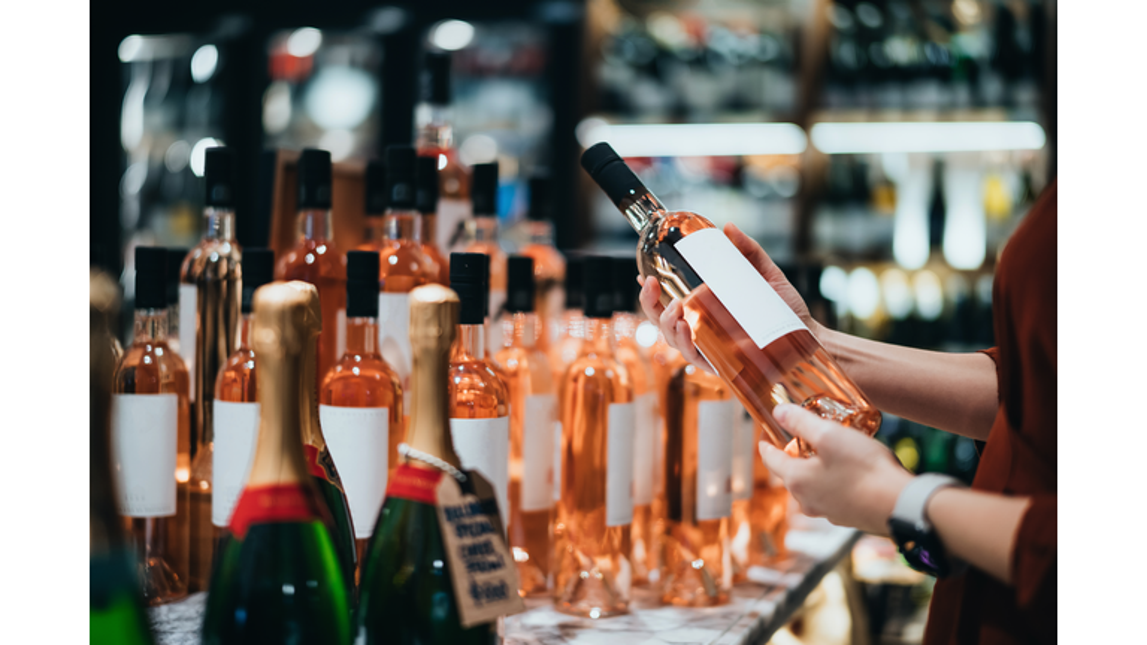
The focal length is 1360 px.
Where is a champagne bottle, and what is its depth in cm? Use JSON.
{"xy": [278, 506], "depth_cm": 85.7}
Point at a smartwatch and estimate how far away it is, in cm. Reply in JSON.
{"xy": [920, 529], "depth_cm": 95.7}
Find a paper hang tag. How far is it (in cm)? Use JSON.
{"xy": [477, 550], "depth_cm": 88.3}
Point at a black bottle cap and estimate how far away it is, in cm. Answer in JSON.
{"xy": [471, 285], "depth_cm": 104.9}
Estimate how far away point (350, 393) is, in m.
1.087
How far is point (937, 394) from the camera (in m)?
1.316
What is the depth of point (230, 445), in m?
1.080
